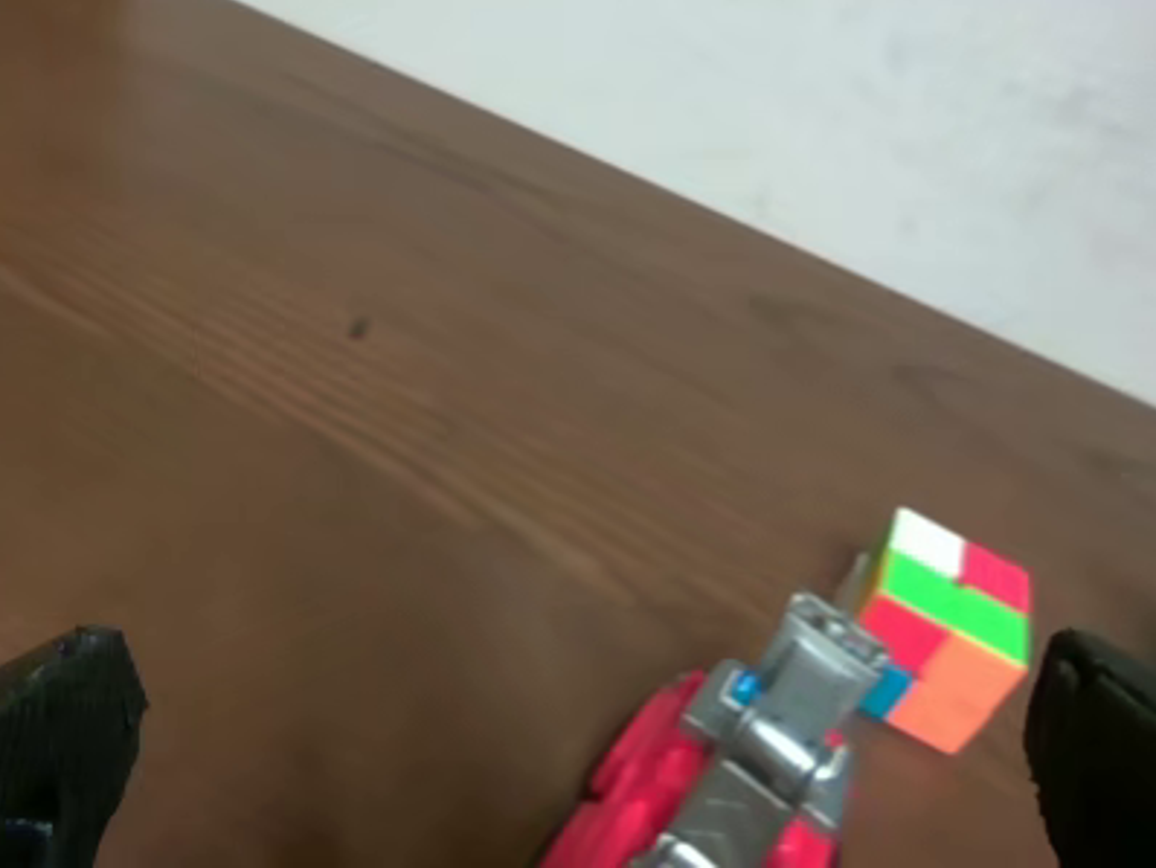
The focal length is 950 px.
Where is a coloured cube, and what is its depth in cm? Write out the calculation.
Pixel: (948, 605)
Edge pixels: (894, 726), (984, 547)
Apparent size = √((984 - 894)² + (726 - 547)²) = 200 px
Physical size ≈ 6.8 cm
Distance = focal length · physical size / apparent size = 950 · 6.8 / 200 = 32.3 cm
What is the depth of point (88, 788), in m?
0.09
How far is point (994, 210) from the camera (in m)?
0.57
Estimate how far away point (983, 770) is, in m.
0.31
